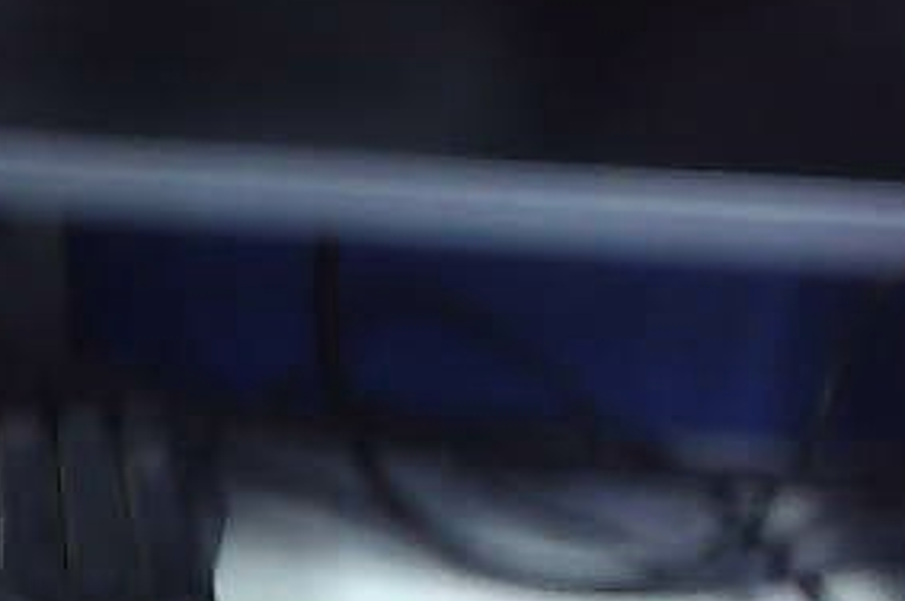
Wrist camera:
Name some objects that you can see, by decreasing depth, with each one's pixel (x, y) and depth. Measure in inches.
black cable: [577, 407], 22.4 in
black cable: [721, 561], 18.7 in

